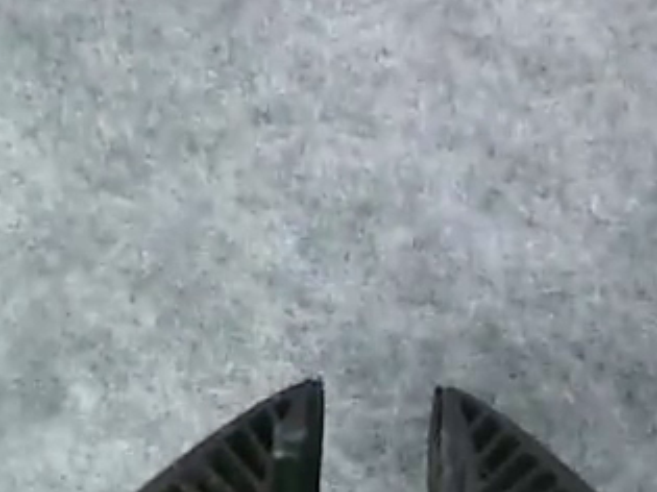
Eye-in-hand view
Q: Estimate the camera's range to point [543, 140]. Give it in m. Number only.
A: 0.15
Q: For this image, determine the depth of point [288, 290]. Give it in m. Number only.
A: 0.15
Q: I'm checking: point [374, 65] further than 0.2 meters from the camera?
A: no
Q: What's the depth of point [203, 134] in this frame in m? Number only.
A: 0.16
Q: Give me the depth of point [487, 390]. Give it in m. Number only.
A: 0.15
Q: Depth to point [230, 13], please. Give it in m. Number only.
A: 0.16
